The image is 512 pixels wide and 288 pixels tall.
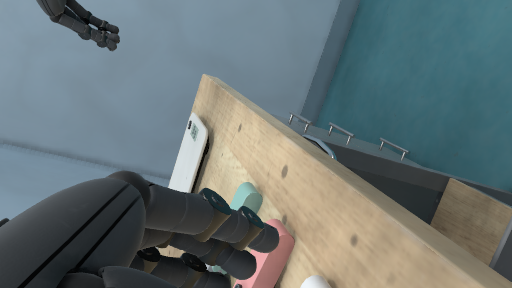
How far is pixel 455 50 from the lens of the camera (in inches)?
62.05

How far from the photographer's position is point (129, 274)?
0.263ft

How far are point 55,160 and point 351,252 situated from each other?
77.18 inches

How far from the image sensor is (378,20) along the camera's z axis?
209.0 centimetres

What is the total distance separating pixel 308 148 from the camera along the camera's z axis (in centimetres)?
46.0

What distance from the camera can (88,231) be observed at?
0.287 ft

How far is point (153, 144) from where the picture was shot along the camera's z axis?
2214mm

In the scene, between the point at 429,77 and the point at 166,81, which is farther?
the point at 166,81

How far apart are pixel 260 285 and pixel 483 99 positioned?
4.107ft

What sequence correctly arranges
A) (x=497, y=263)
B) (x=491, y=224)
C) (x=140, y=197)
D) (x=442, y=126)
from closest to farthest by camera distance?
(x=140, y=197), (x=497, y=263), (x=491, y=224), (x=442, y=126)

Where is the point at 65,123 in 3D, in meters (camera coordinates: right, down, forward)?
(-0.874, -0.094, 2.074)

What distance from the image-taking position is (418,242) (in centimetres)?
27.0

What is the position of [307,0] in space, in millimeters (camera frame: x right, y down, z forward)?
(254, -708, 2230)

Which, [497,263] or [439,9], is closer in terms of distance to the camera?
[497,263]

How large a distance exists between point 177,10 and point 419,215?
138.9cm

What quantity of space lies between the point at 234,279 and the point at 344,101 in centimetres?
177.2

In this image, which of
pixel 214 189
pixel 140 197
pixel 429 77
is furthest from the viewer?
pixel 429 77

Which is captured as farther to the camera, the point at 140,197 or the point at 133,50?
the point at 133,50

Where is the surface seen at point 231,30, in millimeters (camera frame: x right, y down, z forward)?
(-117, -544, 2167)

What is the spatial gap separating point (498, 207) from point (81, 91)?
5.718 ft

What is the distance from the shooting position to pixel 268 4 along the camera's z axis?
2.18 metres

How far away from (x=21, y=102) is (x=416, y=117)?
5.468ft

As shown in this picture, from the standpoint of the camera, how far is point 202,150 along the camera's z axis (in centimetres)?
75.1
